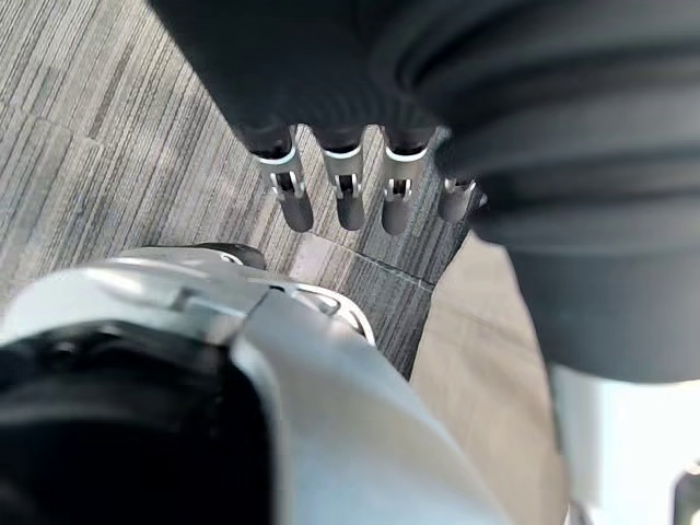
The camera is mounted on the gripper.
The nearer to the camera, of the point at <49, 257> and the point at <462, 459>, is the point at <462, 459>.
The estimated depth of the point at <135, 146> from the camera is 0.487 m.
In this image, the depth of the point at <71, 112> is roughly 0.464 m.
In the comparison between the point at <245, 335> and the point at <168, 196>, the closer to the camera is the point at <245, 335>.
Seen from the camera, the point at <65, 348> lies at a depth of 0.110 m.
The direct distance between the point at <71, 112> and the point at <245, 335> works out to 0.564 m.
